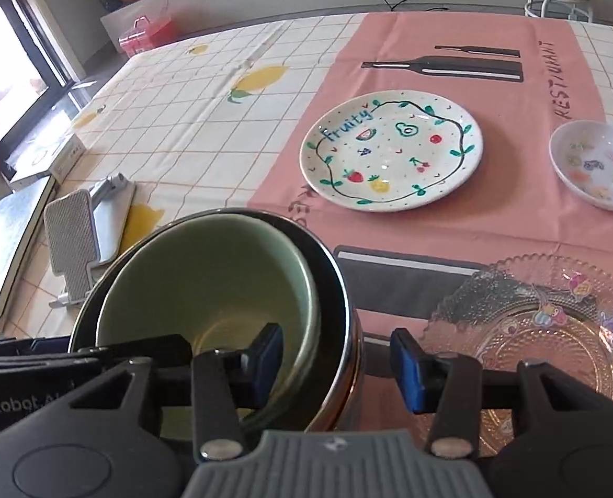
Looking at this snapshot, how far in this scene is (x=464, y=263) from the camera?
0.238m

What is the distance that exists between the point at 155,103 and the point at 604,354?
0.584 metres

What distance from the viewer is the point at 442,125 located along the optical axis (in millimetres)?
310

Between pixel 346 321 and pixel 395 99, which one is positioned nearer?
pixel 346 321

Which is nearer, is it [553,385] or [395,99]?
[553,385]

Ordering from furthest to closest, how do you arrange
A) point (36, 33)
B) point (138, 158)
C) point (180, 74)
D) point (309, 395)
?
1. point (36, 33)
2. point (180, 74)
3. point (138, 158)
4. point (309, 395)

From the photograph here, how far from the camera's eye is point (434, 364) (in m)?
0.092

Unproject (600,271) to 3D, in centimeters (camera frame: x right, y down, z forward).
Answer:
(17.7, 1.5, 18.9)

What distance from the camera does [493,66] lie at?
35.6cm

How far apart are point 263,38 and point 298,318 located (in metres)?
0.526

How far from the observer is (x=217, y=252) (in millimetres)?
160

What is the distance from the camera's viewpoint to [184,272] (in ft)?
0.534

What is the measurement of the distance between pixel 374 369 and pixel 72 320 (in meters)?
0.268

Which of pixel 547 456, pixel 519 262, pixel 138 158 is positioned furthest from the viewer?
pixel 138 158

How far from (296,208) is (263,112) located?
16.0 cm

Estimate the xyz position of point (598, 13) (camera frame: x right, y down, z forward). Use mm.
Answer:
(1192, -989, 1066)

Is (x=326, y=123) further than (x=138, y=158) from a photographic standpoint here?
No

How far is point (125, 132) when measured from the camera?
1.598 feet

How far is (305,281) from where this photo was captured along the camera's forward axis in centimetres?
13.1

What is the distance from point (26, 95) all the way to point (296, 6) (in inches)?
81.04

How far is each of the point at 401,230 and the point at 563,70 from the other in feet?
0.927

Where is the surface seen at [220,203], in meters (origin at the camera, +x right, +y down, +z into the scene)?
(-0.074, -0.039, 0.332)

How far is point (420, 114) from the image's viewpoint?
0.327 metres
